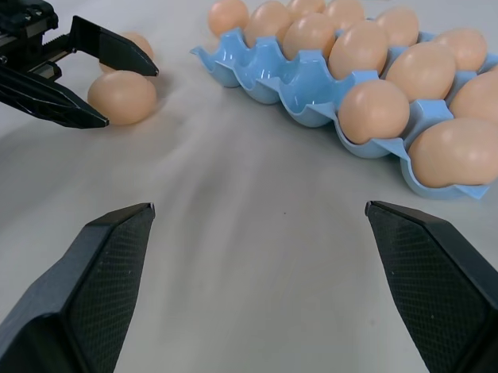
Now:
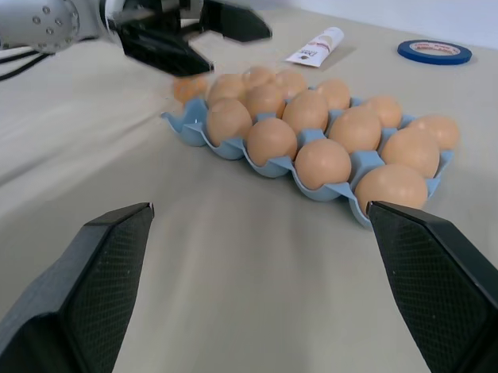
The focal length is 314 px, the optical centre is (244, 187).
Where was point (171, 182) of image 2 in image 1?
[199, 127]
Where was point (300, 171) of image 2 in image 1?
[344, 121]
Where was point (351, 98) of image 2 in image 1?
[420, 32]
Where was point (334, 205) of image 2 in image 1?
[384, 163]
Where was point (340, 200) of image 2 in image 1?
[390, 159]
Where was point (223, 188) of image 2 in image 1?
[255, 136]
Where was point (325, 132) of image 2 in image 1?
[381, 75]
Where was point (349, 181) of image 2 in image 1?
[403, 136]
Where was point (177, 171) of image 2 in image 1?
[206, 114]
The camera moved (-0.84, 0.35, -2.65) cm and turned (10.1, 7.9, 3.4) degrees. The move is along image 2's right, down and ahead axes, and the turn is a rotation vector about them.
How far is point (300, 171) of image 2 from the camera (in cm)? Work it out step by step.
Same point in image 1: (344, 121)
Lens distortion: small
With the camera's turn undone = (344, 121) rotated by (-10.1, -7.9, -3.4) degrees = (294, 174)
Disparity in x = 294 - 300 = -6 px, too small to triangulate
Estimated depth ≈ 23.4 cm
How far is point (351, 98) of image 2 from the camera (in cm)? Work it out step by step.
Same point in image 1: (420, 32)
Lens distortion: small
With the camera's turn undone = (420, 32) rotated by (-10.1, -7.9, -3.4) degrees = (351, 95)
Disparity in y = 95 - 98 = -3 px, too small to triangulate
Estimated depth ≈ 32.1 cm
